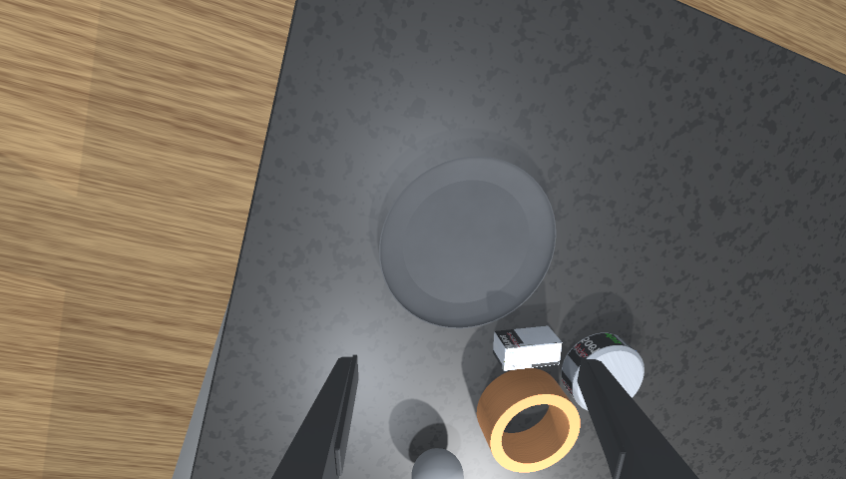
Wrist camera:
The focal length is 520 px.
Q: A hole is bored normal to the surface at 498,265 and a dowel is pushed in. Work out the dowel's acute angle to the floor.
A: around 90°
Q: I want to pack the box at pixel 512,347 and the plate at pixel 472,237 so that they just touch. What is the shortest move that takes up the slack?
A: around 1.9cm
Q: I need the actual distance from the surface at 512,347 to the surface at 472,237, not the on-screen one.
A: around 11.9cm
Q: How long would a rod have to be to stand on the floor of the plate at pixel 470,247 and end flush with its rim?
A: around 1.0cm
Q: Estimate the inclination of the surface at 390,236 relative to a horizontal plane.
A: around 21°
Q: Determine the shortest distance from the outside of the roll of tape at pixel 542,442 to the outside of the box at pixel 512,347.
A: around 2.4cm
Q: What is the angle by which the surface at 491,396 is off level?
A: around 90°
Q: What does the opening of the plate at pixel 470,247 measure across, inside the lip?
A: around 17.3cm
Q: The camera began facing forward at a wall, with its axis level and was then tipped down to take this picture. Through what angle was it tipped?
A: around 67°
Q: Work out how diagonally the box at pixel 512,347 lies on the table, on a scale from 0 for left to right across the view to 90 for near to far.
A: around 0°
